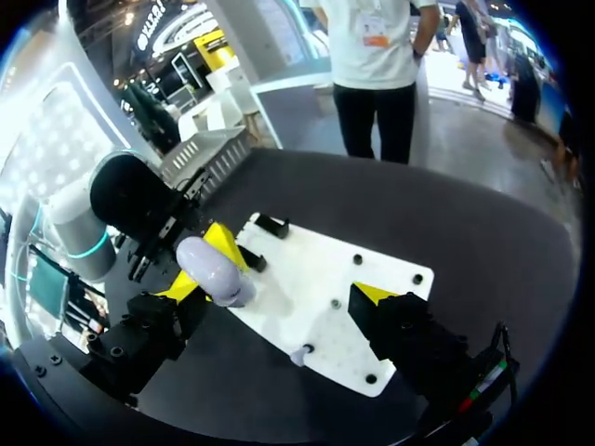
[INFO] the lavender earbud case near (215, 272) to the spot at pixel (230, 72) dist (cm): 414
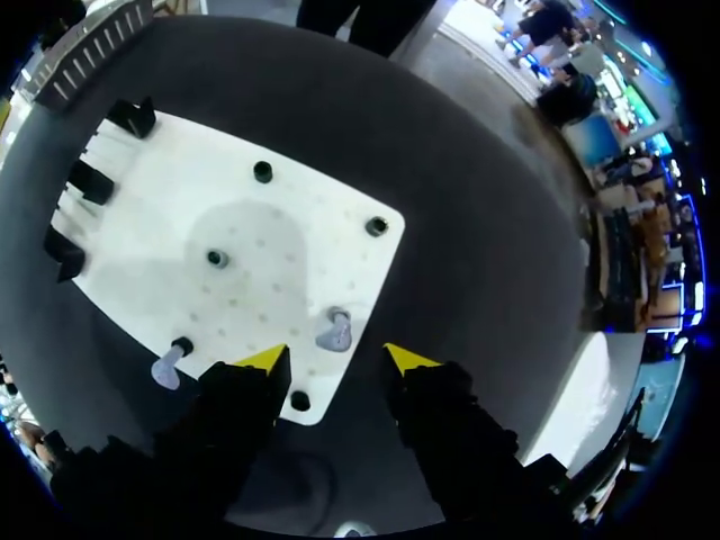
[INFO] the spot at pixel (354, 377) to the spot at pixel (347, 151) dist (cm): 16
